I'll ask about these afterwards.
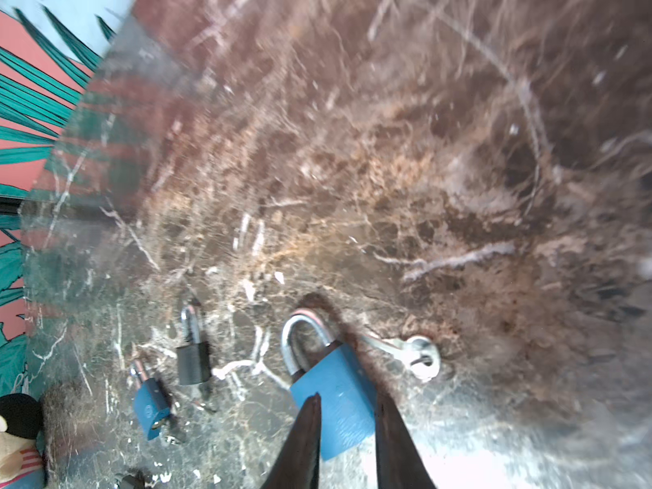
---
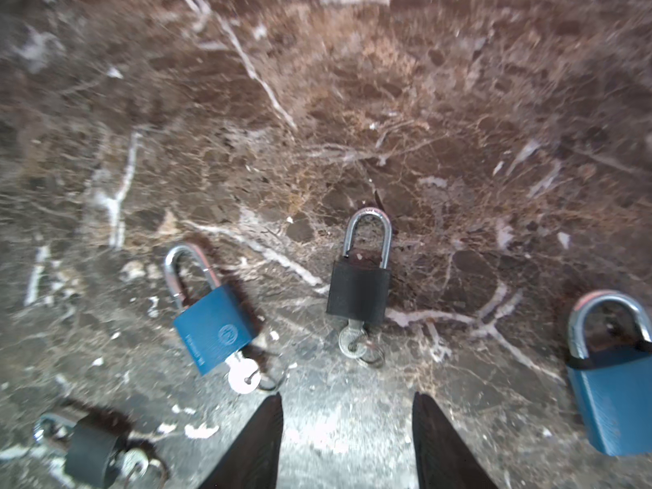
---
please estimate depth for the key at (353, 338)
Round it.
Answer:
The key at (353, 338) sits about 0.15 metres away.
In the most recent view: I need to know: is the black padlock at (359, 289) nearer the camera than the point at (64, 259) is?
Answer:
Yes
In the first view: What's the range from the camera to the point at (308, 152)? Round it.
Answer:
It's 0.17 metres away.
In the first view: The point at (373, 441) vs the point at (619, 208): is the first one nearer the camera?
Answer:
No
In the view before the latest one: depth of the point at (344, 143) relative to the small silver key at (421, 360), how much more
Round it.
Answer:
Estimated 0.03 metres.
